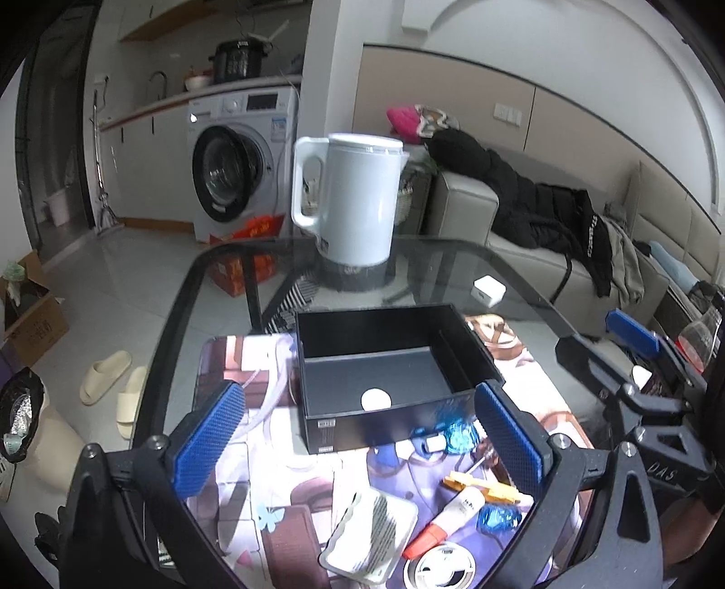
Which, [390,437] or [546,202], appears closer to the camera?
[390,437]

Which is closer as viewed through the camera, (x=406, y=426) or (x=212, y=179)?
(x=406, y=426)

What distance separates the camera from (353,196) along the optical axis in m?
0.436

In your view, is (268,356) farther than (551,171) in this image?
No

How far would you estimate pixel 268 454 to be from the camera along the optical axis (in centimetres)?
21.2

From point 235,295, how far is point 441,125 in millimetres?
1297

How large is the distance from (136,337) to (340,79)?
4.627 ft

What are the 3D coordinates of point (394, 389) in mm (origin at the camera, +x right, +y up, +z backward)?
(36, -93, -284)

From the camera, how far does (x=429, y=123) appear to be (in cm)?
115.1

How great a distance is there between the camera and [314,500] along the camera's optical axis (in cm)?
18.4

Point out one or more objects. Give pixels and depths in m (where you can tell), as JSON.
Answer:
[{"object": "red cap", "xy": [427, 540]}, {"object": "white kettle", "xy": [354, 200], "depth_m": 0.439}, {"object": "yellow clip", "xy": [485, 486], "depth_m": 0.197}, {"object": "white charger", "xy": [488, 291], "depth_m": 0.441}, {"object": "open black box", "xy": [385, 376], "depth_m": 0.297}, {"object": "glass table", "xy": [453, 263]}]

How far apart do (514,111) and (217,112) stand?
5.213 ft

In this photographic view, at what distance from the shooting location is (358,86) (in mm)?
1268

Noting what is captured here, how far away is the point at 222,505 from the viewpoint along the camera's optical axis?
0.163m

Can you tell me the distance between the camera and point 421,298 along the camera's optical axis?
442 mm

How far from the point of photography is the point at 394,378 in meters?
0.296

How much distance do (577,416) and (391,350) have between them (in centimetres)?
27.6

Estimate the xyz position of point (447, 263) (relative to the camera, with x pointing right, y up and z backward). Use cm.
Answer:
(18.1, 8.0, -55.7)
